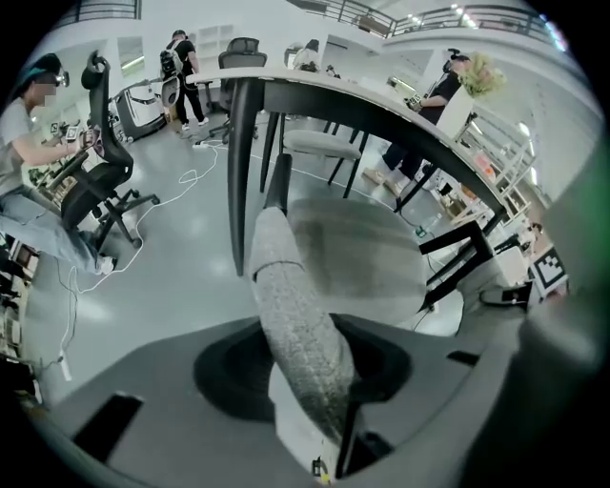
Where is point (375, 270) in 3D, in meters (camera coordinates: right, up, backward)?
(0.173, -0.063, -0.314)

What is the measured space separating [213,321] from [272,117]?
3.271 feet

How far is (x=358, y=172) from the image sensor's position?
1.476 m

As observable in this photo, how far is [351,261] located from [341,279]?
0.167 ft

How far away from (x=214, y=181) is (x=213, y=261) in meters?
0.714

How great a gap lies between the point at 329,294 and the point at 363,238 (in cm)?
17.4

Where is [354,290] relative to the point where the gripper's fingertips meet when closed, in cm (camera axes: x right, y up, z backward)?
(10.2, -4.4, -17.3)

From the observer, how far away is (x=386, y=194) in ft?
4.422

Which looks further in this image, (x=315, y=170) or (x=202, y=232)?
(x=315, y=170)

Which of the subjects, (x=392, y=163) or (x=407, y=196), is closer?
(x=407, y=196)

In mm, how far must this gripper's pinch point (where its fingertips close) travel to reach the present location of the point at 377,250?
301

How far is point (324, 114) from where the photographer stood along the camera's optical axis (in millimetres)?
192

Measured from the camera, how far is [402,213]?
1220 mm

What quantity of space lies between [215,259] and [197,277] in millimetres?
134

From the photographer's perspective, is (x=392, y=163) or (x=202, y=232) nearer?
(x=202, y=232)

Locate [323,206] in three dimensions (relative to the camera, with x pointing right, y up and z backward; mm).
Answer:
(60, 104, -387)

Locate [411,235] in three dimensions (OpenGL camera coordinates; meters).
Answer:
(0.356, 0.026, -0.400)

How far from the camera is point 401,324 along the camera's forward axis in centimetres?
66.6

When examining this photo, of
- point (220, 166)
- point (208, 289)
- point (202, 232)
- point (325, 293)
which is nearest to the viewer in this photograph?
point (325, 293)

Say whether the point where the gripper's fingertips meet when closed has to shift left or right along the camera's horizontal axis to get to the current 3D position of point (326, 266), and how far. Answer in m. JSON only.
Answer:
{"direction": "right", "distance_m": 0.044}

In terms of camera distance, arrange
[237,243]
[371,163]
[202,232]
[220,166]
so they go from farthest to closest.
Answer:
[371,163] > [220,166] > [202,232] > [237,243]

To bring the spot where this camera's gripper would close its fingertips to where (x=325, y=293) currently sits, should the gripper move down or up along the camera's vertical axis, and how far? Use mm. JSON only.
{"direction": "down", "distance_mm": 44}

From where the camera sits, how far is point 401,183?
4.251ft

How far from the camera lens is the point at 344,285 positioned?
286mm

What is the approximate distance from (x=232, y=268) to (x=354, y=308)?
63.6cm

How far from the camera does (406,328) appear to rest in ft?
2.157

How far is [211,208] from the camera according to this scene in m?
0.866
